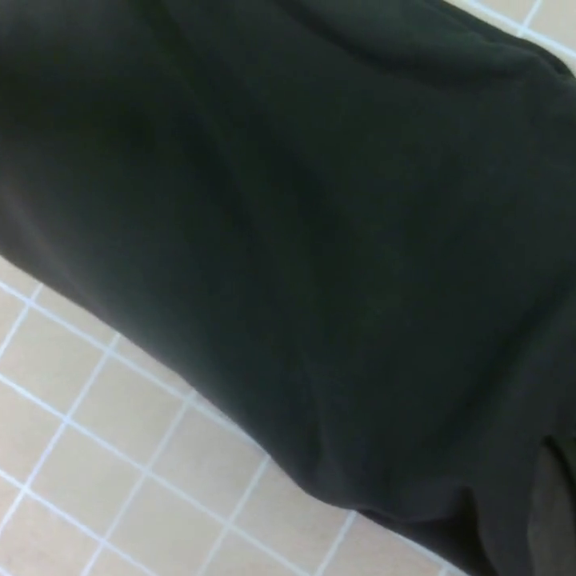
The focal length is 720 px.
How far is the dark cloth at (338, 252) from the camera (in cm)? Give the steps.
Physical span ~ 21.7 cm
Opposite edges: (223, 410), (500, 32)
Span in the image = sqrt((500 - 223)**2 + (410 - 32)**2) = 469 px
Distance = focal length * physical span / span in the image = 720 * 21.7 / 469 = 33.3 cm
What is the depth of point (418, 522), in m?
0.325
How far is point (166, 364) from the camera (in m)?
0.343
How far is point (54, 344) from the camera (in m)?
0.357
